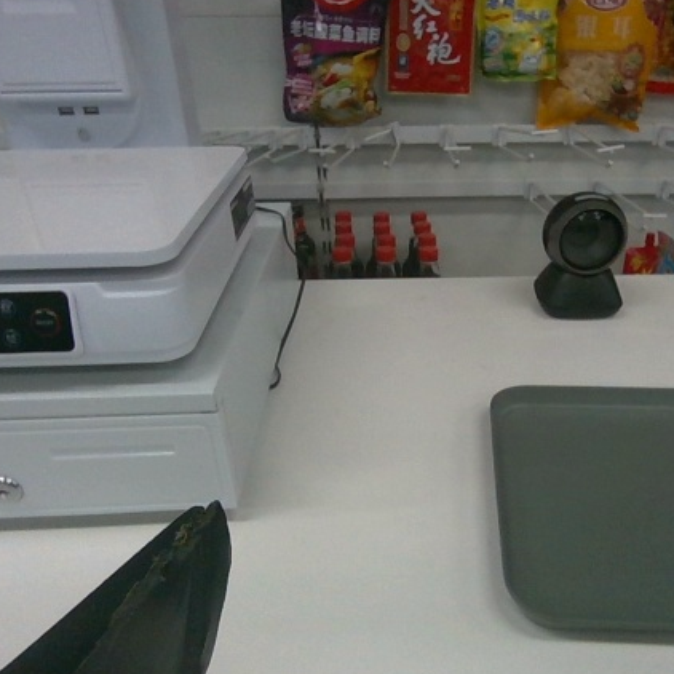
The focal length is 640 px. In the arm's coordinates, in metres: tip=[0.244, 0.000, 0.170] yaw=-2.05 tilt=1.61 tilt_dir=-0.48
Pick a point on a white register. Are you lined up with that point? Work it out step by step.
White register: pixel (59, 299)
Spot straight below the gripper: below the image
Gap right in the image ≈ -0.211 m
Gap up in the image ≈ 0.263 m
Image right, in the arm's axes = (cos(yaw), sin(yaw)) = (cos(-2.05), sin(-2.05)) = (-0.461, -0.887)
Image up, in the arm's axes = (-sin(yaw), cos(yaw)) = (0.887, -0.461)
Move = gap right × image right + gap up × image up = -0.211 × (-0.461, -0.887) + 0.263 × (0.887, -0.461) = (0.331, 0.066) m
Target = tip + move = (0.244, 0.000) + (0.331, 0.066) = (0.575, 0.066) m
Distance to move = √(0.331² + 0.066²) = 0.338 m
Lined up (within 0.02 m)? 0.338 ≥ 0.02, so no
